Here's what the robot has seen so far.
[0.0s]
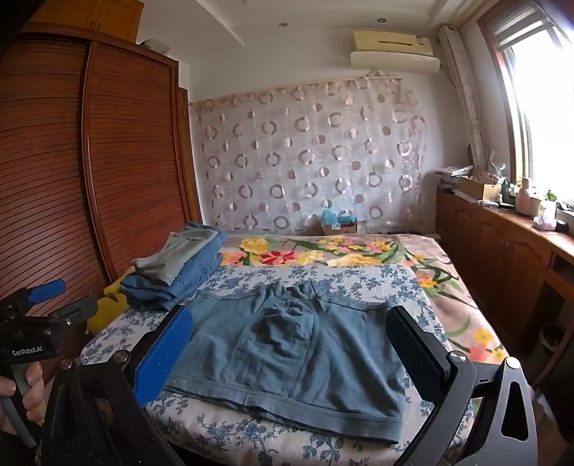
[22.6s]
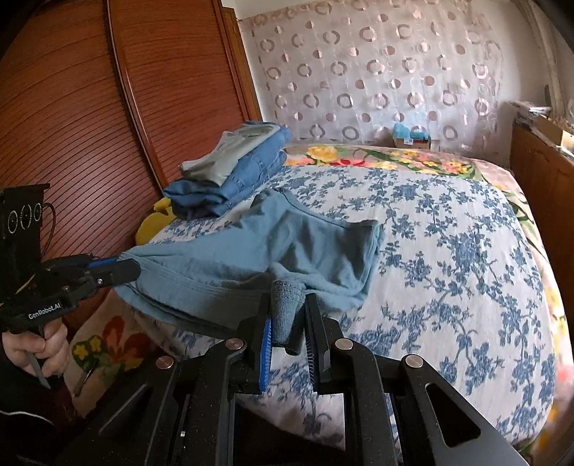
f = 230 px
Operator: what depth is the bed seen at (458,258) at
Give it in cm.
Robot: about 25 centimeters
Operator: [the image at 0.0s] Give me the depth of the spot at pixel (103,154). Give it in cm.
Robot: about 76 centimeters
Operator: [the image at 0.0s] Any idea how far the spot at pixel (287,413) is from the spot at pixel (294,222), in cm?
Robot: about 213 centimeters
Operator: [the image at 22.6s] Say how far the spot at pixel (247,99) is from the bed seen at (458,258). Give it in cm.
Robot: about 134 centimeters
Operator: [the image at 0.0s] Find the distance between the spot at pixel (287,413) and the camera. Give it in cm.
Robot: about 16 centimeters
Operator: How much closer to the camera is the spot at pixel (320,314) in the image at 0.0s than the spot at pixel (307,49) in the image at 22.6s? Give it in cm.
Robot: 129 centimeters
